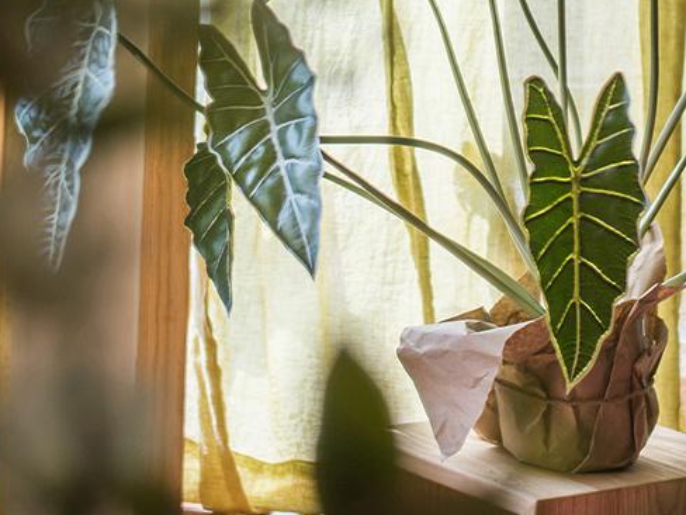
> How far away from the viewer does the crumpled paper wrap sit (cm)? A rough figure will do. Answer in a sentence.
Relative to the camera, the crumpled paper wrap sits at a depth of 196 cm.
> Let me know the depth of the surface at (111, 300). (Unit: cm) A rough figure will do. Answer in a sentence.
Relative to the camera, the surface at (111, 300) sits at a depth of 90 cm.
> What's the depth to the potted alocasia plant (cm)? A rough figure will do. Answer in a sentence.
The range from the camera to the potted alocasia plant is 184 cm.
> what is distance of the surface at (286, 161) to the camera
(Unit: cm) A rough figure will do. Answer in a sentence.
From the viewpoint of this photo, the surface at (286, 161) is 180 cm away.
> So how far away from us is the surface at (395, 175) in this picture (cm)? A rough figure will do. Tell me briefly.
The scene depth at the surface at (395, 175) is 265 cm.
